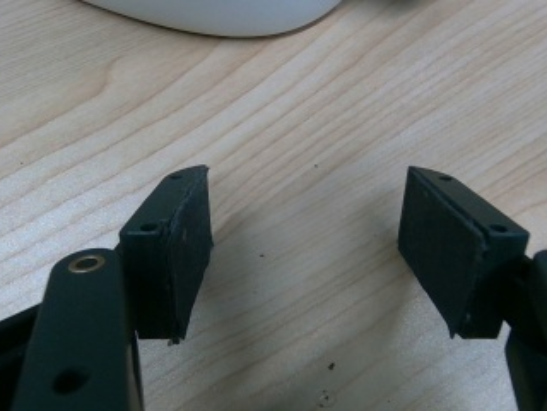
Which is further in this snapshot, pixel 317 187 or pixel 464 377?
pixel 317 187

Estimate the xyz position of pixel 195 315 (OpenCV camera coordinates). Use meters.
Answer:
(-0.020, 0.029, 0.098)

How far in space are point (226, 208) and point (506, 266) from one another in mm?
73

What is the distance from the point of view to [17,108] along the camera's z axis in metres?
0.13

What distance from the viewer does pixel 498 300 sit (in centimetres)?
7.0

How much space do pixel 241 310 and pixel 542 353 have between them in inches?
2.57

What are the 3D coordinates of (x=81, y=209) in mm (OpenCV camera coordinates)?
(-58, 1, 112)

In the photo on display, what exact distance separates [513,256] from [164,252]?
0.06 m

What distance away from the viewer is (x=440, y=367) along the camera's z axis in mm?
91

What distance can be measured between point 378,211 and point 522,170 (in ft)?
0.17

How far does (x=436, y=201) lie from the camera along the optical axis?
0.262 feet

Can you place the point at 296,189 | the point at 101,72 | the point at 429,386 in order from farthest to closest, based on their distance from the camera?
the point at 101,72, the point at 296,189, the point at 429,386

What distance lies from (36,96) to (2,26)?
0.04m

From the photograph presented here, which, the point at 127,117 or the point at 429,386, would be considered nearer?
the point at 429,386

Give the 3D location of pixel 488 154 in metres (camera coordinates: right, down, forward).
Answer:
(0.070, -0.016, 0.119)

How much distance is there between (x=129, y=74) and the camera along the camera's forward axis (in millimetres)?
135

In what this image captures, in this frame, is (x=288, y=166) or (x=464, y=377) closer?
(x=464, y=377)

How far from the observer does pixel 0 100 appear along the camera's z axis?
0.13m

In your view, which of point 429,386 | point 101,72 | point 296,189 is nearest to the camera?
point 429,386

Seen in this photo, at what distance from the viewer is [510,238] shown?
0.07m

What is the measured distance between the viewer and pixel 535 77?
0.13 metres

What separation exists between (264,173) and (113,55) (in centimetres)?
7.7

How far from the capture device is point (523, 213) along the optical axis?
109mm
